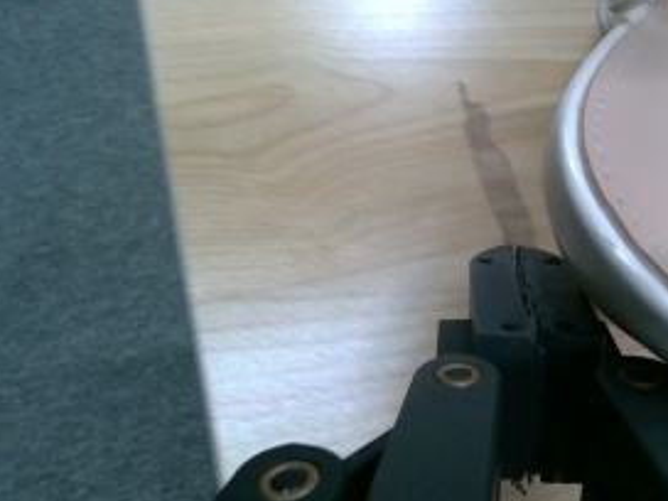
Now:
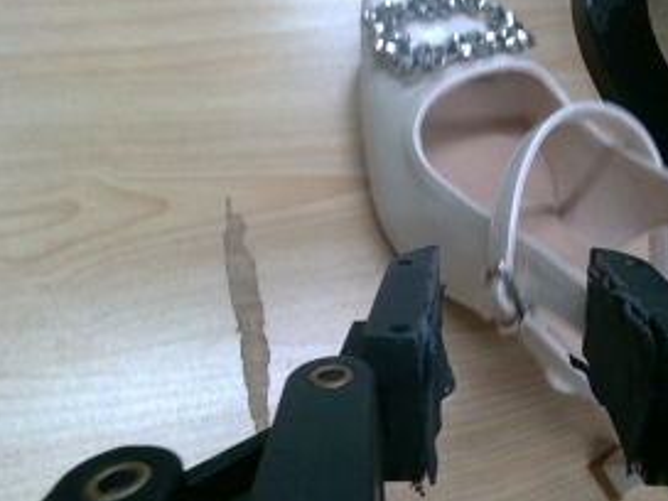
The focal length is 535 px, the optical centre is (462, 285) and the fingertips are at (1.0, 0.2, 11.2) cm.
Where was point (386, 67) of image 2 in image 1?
out of view
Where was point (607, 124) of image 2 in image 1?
out of view
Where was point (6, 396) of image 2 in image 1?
[246, 324]
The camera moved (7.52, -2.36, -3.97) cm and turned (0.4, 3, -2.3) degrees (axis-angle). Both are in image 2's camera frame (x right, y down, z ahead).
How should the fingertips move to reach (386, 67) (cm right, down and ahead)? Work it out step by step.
Match in image 1: out of view, so can't triangulate
Depth: about 18.7 cm
Right of the camera = (x - centre x) * depth / focal length = (386 - 462) * 18.7 / 535 = -2.7 cm
Down from the camera = (y - centre y) * depth / focal length = (67 - 285) * 18.7 / 535 = -7.6 cm
Offset = (right, down, depth) - fingertips = (-2.7, -7.6, 18.7) - (1.0, 0.2, 11.2) = (-3.7, -7.8, 7.5) cm
Would the fingertips close on that exact spot? no
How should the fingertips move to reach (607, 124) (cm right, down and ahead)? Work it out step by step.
Match in image 1: out of view, so can't triangulate
Depth: about 16.7 cm
Right of the camera = (x - centre x) * depth / focal length = (607 - 462) * 16.7 / 535 = 4.5 cm
Down from the camera = (y - centre y) * depth / focal length = (124 - 285) * 16.7 / 535 = -5.0 cm
Offset = (right, down, depth) - fingertips = (4.5, -5.0, 16.7) - (1.0, 0.2, 11.2) = (3.5, -5.2, 5.5) cm
Would the fingertips close on that exact spot? no
